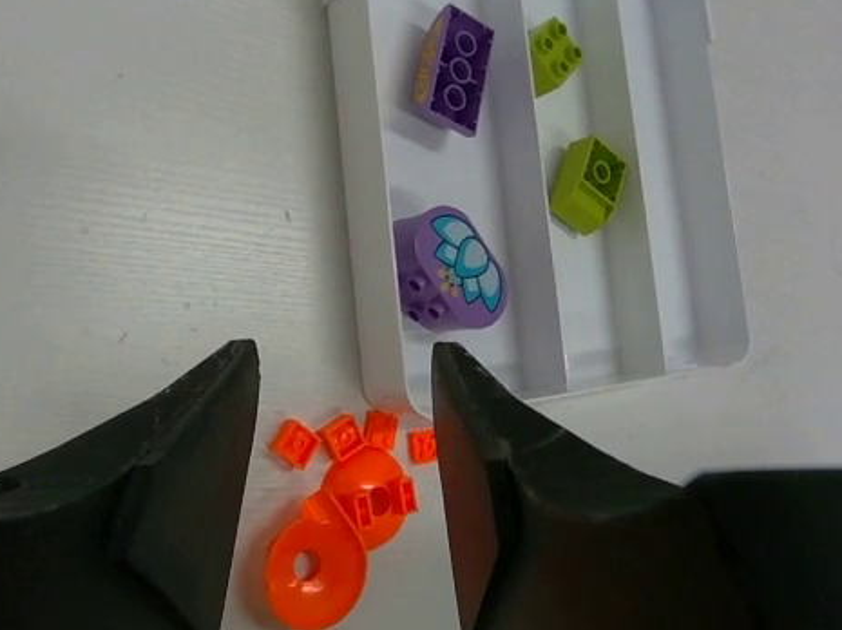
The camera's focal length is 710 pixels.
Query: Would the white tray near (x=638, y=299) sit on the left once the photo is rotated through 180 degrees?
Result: yes
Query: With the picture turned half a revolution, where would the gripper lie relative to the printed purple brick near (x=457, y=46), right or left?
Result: right
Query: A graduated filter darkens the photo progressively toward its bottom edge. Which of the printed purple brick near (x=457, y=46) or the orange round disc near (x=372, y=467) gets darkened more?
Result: the orange round disc
